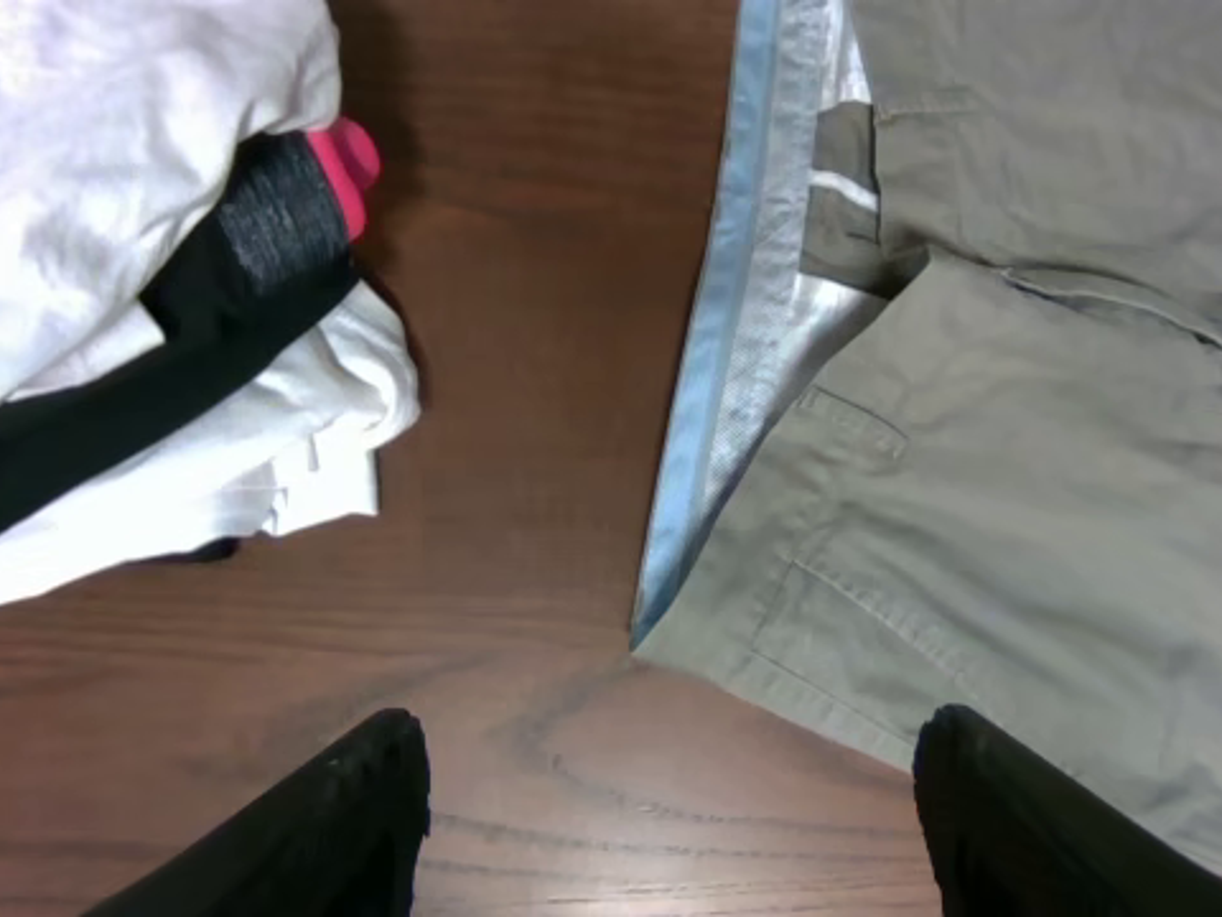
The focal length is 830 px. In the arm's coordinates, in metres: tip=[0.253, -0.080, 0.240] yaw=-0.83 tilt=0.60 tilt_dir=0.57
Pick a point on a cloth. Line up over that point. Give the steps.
Cloth: at (266, 469)
Where the gripper would land: (602, 616)
Error right in the image ≈ -0.125 m
Error up in the image ≈ 0.055 m
Image right, in the arm's axes = (cos(yaw), sin(yaw)) = (cos(-0.83), sin(-0.83)) = (0.675, -0.738)
Image up, in the arm's axes = (-sin(yaw), cos(yaw)) = (0.738, 0.675)
Move = error right × image right + error up × image up = -0.125 × (0.675, -0.738) + 0.055 × (0.738, 0.675) = (-0.044, 0.129) m
Target = tip + move = (0.253, -0.080) + (-0.044, 0.129) = (0.209, 0.049) m
Length of the move = √((-0.044)² + 0.129²) = 0.136 m
Lined up before moving (within 0.02 m)? 0.136 ≥ 0.02, so no
